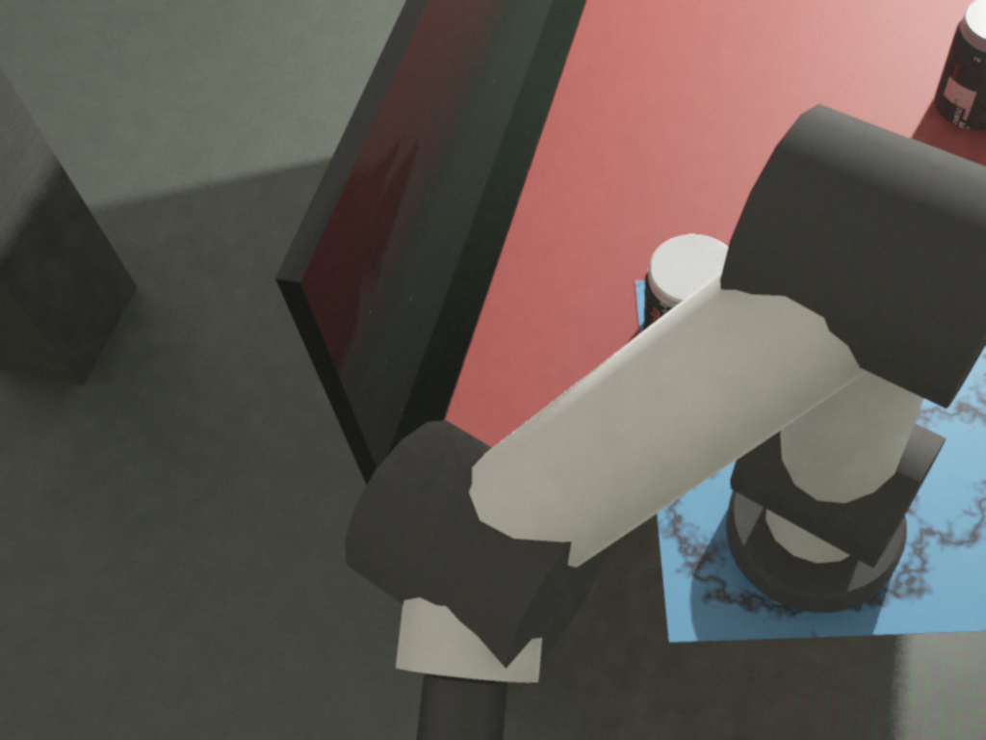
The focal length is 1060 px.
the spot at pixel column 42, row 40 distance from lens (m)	2.5
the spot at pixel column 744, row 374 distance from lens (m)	0.5
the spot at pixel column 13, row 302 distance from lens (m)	1.7
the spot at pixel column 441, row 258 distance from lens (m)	1.1
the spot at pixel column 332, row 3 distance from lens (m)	2.5
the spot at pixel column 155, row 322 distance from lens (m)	2.0
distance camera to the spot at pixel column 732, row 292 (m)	0.5
